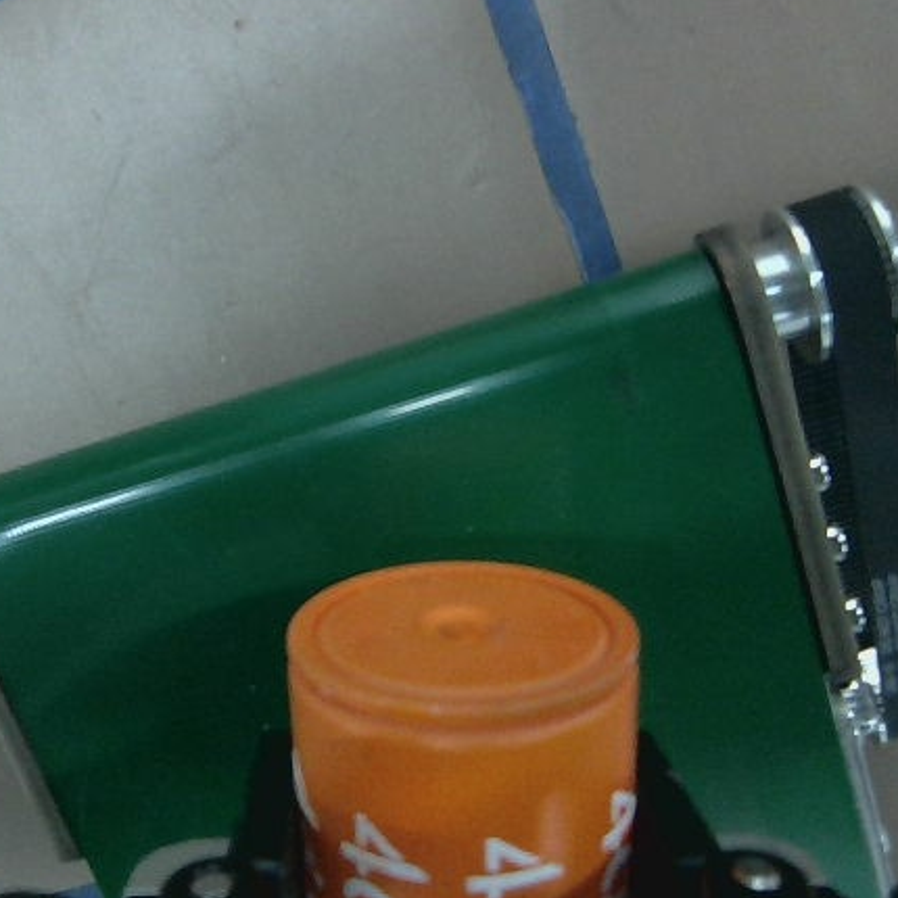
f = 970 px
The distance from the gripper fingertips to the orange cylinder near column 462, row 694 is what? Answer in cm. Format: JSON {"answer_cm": 4.9}
